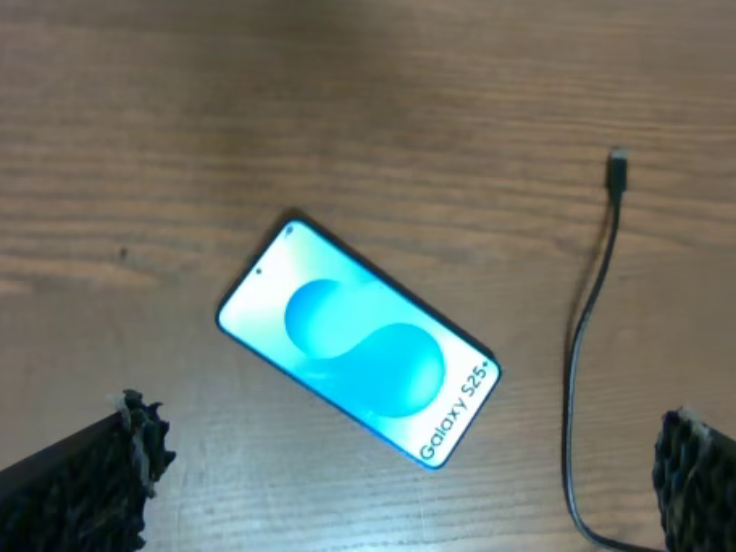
Operator: Euclidean distance, fingertips → the phone near [317, 310]?
Robot: 20.7 cm
